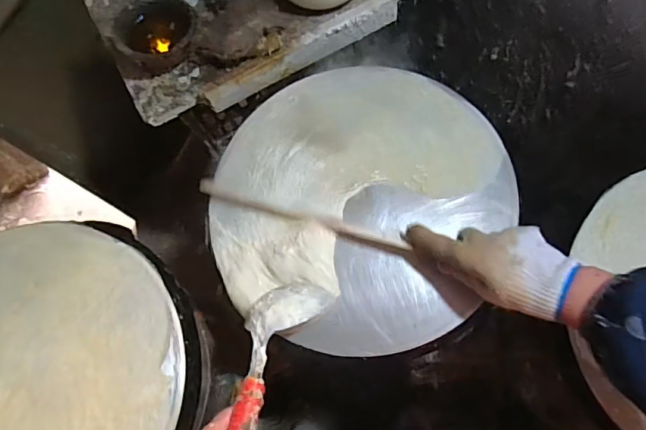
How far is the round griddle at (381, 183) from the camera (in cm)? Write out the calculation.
Endpoints: (207, 211), (519, 211)
True size ≈ 40.4 cm
Apparent size = 519 - 207 = 312 px
Focal length ≈ 460 px
Distance from the camera = focal length * true size / apparent size = 460 * 40.4 / 312 = 59.6 cm
